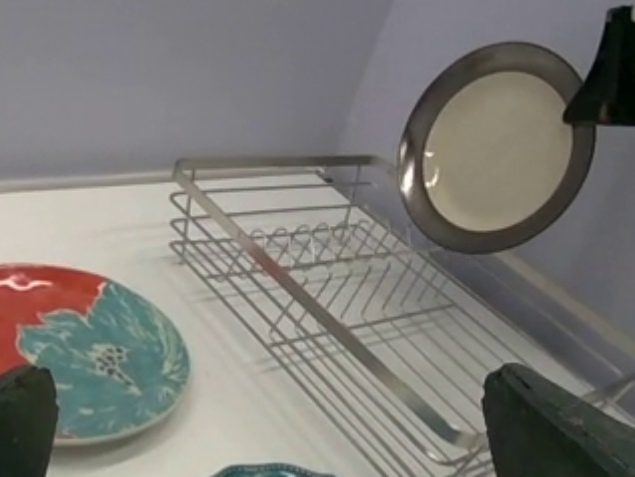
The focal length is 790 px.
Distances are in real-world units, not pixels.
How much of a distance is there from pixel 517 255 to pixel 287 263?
1.010 ft

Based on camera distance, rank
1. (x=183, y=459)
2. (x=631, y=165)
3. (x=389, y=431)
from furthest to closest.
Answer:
1. (x=631, y=165)
2. (x=389, y=431)
3. (x=183, y=459)

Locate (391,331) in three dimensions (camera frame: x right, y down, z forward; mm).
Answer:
(78, 99, 829)

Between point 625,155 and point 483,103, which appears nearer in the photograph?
point 483,103

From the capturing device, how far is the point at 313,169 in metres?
1.139

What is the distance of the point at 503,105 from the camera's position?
78.6 cm

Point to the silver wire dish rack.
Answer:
(355,299)

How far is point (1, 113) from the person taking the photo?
2.617 ft

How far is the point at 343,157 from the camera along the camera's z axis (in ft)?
3.472

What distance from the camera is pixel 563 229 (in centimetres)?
94.5

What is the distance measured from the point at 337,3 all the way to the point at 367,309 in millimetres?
419

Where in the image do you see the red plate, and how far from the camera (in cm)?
(45,349), 60.4 cm

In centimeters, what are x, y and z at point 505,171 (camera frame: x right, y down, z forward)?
(18.5, -6.5, 77.9)

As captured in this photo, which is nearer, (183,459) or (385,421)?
(183,459)

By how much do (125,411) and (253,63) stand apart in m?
0.546

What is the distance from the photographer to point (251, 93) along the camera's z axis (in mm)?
1016

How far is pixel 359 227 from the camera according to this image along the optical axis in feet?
3.352

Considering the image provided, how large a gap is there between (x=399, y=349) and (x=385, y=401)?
0.095 m

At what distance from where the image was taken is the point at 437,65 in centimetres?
104.4
